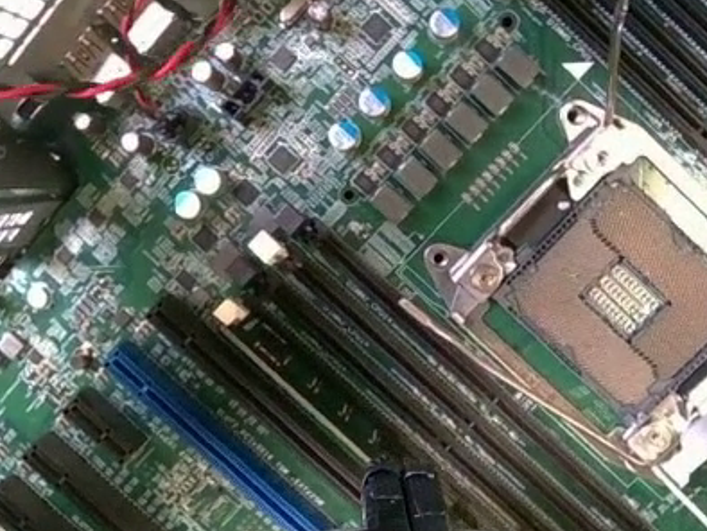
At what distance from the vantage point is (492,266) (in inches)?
7.92

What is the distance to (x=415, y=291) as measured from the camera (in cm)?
21.1

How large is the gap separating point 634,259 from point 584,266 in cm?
1.5

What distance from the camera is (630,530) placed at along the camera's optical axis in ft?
0.684

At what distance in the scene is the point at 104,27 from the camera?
19.6cm

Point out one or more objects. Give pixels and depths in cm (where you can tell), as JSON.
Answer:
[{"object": "socket lever", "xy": [619, 29]}, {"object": "motherboard", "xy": [366, 108], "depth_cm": 19.8}, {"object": "empty processor socket", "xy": [634, 282], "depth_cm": 20.5}]

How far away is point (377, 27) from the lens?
0.203 metres

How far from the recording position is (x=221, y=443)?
0.689ft

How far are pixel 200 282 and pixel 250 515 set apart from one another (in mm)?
76

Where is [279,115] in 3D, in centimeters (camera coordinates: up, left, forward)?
(4.4, 2.2, 20.8)

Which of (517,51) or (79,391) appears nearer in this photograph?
(517,51)

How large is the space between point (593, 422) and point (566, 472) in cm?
1.7

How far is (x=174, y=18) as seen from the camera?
0.194 m

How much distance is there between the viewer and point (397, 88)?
0.673ft

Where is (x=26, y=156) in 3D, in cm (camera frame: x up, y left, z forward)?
(3.1, 9.3, 19.9)

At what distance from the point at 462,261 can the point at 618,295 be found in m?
0.047
